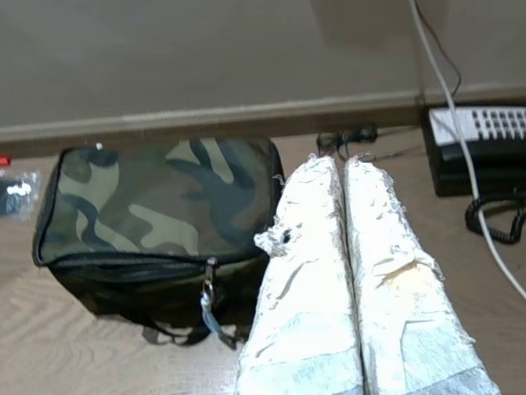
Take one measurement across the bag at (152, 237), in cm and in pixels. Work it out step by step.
Real size ~ 26.3 cm
Opposite edges: (137, 322), (170, 143)
Size in the image = sqrt((170 - 137)**2 + (322 - 143)**2) = 182 px
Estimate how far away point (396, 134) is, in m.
0.903
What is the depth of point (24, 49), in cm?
75.3
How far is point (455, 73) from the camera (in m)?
0.826
